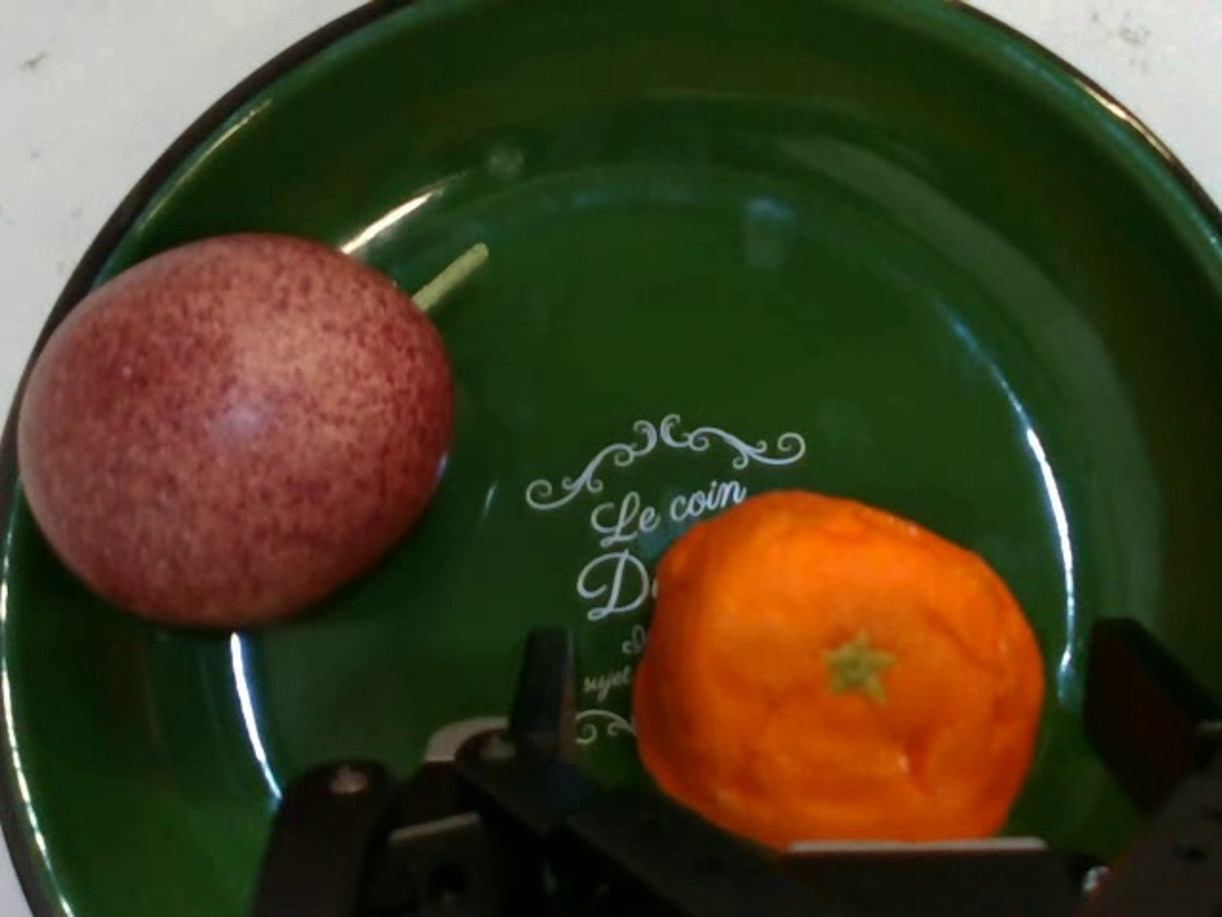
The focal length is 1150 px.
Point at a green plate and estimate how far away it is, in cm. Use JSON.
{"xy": [860, 247], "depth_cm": 22.7}
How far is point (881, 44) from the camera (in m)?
0.211
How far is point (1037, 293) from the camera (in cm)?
22.1
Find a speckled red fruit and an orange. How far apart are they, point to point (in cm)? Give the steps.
Speckled red fruit: at (228, 430), depth ~ 16.3 cm
Orange: at (841, 661), depth ~ 16.9 cm
Gap in the image plane ~ 9.3 cm
Depth gap = 16.9 - 16.3 = 0.6 cm
Straight-line distance = sqrt(gap in the image plane**2 + depth gap**2) = sqrt(9.3**2 + 0.6**2) = 9.3 cm
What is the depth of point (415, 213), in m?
0.226
